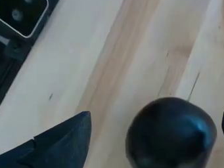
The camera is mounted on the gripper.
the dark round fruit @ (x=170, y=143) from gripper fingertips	1.3 cm
